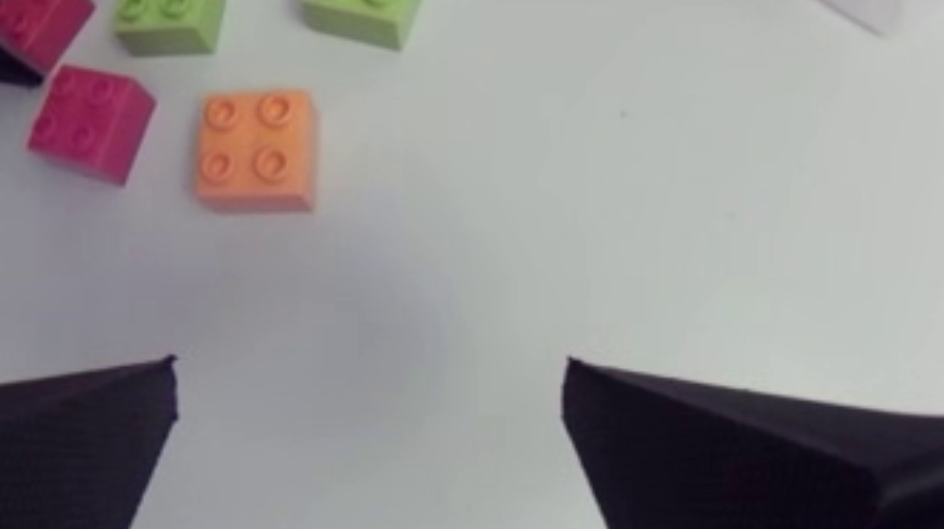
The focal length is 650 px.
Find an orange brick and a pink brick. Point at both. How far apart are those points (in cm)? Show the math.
Orange brick: at (261, 130), depth ≈ 18.2 cm
Pink brick: at (101, 104), depth ≈ 18.8 cm
Gap in the image plane ≈ 5.4 cm
Depth gap = 18.8 − 18.2 = 0.6 cm
Distance = √(gap in the image plane² + depth gap²) = √(5.4² + 0.6²) = 5.4 cm
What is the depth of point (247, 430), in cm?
17.9
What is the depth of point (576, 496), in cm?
16.5
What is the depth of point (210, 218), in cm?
19.7
